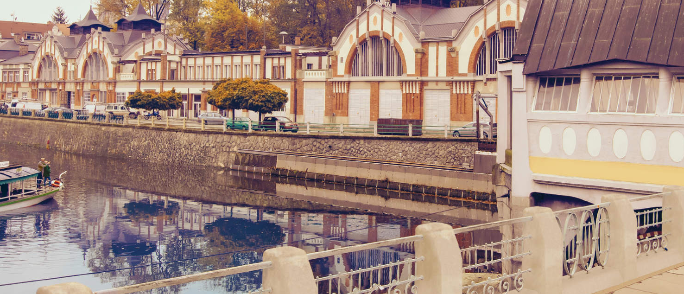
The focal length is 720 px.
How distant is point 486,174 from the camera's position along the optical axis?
35007 mm

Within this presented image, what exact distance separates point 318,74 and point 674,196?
47199 millimetres

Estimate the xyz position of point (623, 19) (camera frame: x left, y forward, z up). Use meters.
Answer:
(-8.63, 21.21, 3.89)

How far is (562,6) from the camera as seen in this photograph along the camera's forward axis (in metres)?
23.3

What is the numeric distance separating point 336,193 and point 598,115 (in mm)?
21807

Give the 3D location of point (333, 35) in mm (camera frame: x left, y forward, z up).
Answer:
(811, 75240, 11542)

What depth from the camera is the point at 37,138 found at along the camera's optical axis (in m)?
70.9

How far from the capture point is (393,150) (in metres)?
42.2

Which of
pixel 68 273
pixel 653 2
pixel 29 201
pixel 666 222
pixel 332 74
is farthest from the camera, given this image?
pixel 332 74

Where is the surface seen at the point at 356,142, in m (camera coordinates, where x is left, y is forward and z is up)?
(-0.91, 44.43, 0.28)

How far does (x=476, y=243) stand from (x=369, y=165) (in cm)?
1621

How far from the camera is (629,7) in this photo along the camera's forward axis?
21.3 m

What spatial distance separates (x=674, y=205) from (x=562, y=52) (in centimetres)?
1155

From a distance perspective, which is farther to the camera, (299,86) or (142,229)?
(299,86)

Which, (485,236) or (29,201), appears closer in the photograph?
(485,236)

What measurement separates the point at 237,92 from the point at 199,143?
14.7 ft

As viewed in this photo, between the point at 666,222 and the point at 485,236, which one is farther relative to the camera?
the point at 485,236

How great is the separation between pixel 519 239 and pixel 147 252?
21702 mm

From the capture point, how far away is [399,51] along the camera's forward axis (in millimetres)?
52015

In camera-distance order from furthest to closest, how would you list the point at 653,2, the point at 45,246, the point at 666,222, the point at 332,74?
the point at 332,74 → the point at 45,246 → the point at 653,2 → the point at 666,222

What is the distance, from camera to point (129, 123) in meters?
59.9

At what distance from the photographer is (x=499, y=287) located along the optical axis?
28.9 ft

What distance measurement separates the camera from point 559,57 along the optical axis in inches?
871
